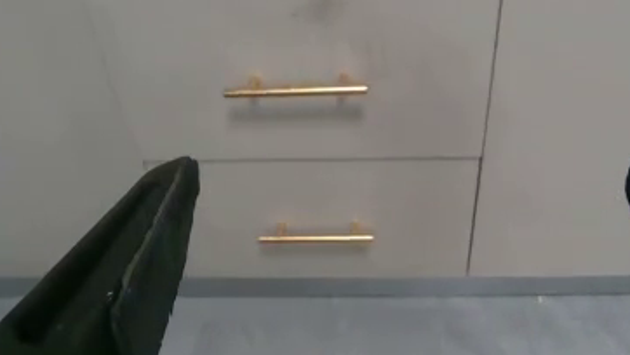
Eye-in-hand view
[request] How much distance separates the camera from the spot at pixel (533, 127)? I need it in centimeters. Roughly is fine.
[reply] Approx. 64 centimeters.
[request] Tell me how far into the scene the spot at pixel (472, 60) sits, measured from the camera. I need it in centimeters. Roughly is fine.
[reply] Approx. 59 centimeters.
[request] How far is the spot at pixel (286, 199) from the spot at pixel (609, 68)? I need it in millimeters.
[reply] Approx. 420 millimeters.
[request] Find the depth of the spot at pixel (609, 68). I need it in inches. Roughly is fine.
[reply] Approx. 23 inches.
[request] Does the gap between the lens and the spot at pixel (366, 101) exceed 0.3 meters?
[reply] Yep.
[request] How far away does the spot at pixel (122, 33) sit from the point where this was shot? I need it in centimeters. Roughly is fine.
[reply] Approx. 61 centimeters.
